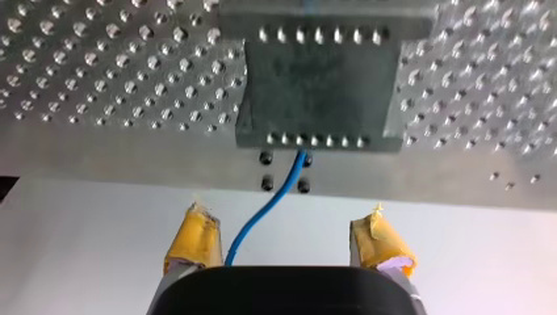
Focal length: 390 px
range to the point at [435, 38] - 23 centimeters.
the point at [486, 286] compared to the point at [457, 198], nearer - The point at [457, 198].
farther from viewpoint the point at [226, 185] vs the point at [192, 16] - The point at [226, 185].
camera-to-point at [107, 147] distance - 31 centimeters.
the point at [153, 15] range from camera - 23 centimeters.
